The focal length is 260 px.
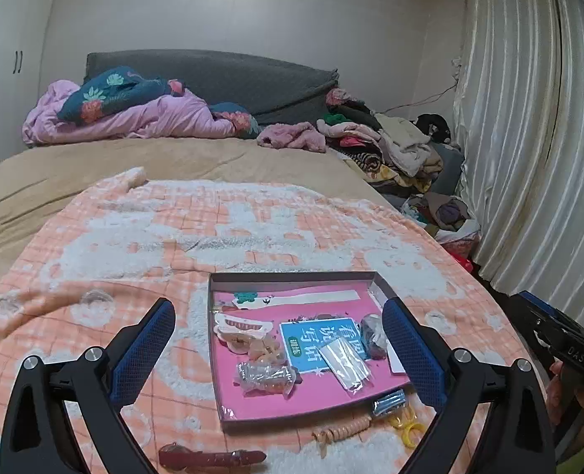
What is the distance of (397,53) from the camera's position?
1.872 m

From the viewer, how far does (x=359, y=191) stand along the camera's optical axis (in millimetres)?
1005

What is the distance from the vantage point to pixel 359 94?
2.013 m

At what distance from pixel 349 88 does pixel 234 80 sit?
101.7 cm

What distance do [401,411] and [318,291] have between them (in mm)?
242

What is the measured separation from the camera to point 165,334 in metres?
0.094

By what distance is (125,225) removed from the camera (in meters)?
0.462

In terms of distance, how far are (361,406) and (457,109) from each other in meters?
2.143

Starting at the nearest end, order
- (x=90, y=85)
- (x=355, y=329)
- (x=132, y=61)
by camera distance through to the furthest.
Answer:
(x=355, y=329) → (x=90, y=85) → (x=132, y=61)

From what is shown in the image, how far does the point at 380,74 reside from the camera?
1956 millimetres

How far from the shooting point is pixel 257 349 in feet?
0.937

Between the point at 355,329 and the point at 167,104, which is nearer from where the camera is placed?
the point at 355,329

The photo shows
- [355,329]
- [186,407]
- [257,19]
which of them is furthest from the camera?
[257,19]

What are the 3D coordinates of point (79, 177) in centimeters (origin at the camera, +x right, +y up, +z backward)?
(-70.9, 19.7, -62.6)

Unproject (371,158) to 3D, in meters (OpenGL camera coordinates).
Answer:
(0.535, 0.517, -1.604)

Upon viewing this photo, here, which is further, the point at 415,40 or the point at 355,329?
the point at 415,40

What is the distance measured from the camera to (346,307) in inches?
16.43

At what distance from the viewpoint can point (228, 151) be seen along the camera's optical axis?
1.159m

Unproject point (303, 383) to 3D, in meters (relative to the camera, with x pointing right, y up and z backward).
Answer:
(0.017, -0.179, -0.278)

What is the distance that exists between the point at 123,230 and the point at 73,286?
200 millimetres

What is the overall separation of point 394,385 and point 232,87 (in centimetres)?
203.3

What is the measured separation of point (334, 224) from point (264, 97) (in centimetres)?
154.3

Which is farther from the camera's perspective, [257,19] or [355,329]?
[257,19]
